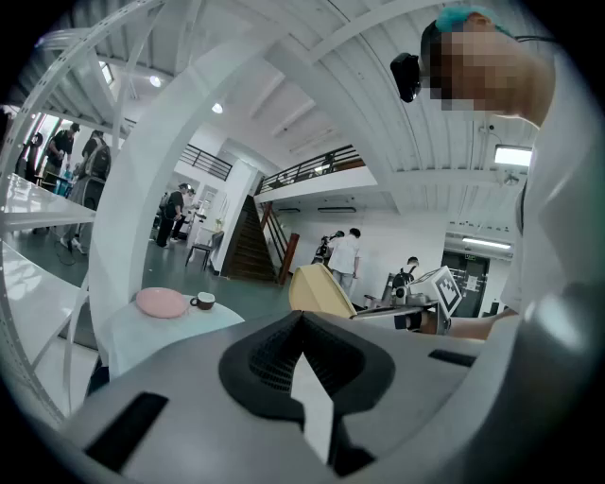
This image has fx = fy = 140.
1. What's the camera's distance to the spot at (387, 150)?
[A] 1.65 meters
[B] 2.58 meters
[A] 1.65 meters
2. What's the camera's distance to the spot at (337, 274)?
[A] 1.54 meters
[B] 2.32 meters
[B] 2.32 meters
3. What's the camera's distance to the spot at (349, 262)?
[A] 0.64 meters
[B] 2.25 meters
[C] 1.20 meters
[B] 2.25 meters
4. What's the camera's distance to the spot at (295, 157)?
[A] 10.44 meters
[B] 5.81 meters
[B] 5.81 meters
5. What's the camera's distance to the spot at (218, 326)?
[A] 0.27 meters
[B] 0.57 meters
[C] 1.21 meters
[B] 0.57 meters
